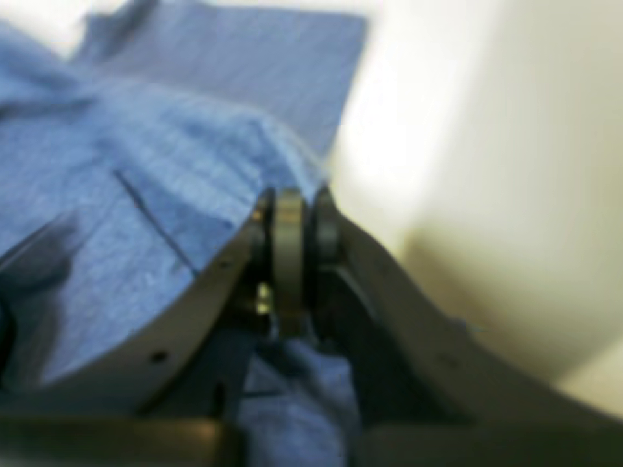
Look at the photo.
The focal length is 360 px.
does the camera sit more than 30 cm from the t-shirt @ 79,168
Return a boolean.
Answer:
False
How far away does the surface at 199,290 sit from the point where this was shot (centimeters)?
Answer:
7.4 cm.
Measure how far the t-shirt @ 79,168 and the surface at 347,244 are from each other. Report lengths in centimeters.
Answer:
19.6 cm.
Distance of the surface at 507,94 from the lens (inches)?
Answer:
7.4 in.
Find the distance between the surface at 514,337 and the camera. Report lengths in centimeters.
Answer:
17.8 cm.
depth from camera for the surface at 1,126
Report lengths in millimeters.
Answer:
221 mm.
